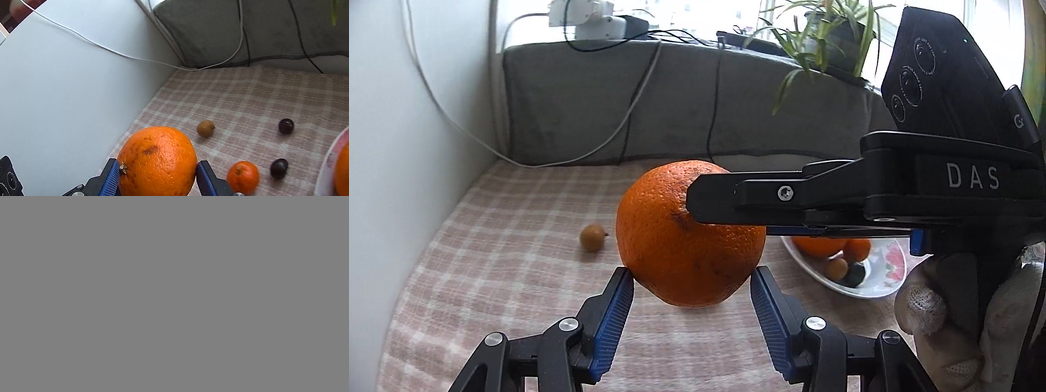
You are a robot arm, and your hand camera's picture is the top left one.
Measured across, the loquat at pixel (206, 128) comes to 3 centimeters.
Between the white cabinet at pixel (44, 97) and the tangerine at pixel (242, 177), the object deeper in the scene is the white cabinet.
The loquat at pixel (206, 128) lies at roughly 28 centimeters from the camera.
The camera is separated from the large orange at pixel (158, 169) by 10 centimeters.
